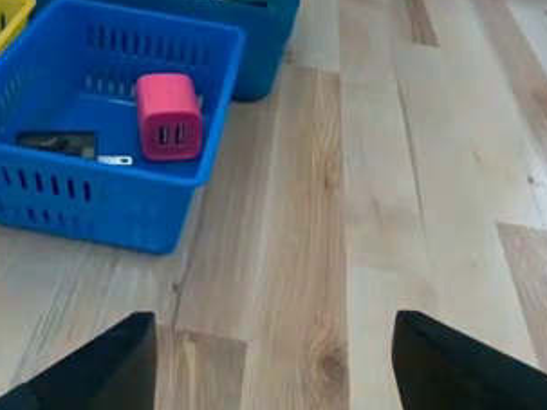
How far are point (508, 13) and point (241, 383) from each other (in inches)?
20.86

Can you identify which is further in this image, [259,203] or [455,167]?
[455,167]

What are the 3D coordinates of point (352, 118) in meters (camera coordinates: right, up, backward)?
(0.053, 0.058, -0.404)

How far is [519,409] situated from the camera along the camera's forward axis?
7.0 centimetres

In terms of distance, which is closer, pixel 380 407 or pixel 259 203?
pixel 380 407

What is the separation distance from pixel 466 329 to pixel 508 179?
0.460 feet

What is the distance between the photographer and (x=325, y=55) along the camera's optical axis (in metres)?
0.47

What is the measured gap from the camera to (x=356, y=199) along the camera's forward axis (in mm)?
336

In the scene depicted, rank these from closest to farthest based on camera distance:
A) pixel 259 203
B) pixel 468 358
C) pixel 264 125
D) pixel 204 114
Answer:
pixel 468 358 → pixel 259 203 → pixel 204 114 → pixel 264 125

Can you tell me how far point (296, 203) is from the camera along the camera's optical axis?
1.060 feet

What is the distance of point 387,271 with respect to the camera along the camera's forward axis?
29.5 centimetres

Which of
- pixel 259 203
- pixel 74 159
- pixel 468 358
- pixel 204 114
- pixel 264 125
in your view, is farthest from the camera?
pixel 264 125

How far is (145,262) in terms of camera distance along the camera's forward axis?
26.9 cm

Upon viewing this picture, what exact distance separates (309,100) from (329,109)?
0.051 feet

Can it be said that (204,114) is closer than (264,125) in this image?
Yes

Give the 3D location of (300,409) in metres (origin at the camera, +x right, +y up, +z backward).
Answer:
(0.010, -0.080, -0.226)

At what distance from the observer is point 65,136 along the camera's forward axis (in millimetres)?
299

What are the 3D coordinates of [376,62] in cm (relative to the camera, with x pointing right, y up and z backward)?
(8.0, 11.2, -47.7)

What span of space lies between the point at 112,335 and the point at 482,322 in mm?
229

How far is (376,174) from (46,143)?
0.19 m

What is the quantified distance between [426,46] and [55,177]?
37.7cm

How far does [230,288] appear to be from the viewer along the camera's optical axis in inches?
10.53

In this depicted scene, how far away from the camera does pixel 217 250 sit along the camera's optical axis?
285mm
